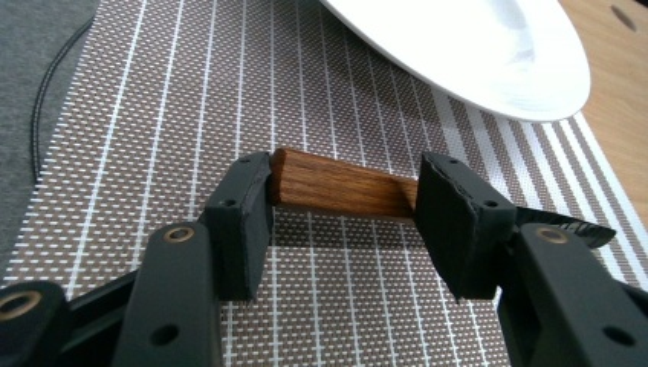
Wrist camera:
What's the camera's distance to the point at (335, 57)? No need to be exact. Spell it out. sixteen centimetres
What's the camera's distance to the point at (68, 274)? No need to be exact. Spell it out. eight centimetres
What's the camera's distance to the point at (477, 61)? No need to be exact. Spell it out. nineteen centimetres
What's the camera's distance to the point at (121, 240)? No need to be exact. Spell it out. nine centimetres
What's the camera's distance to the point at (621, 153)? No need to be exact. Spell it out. twenty-four centimetres
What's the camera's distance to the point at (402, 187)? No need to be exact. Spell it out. eleven centimetres
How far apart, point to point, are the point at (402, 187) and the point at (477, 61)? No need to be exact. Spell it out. thirteen centimetres
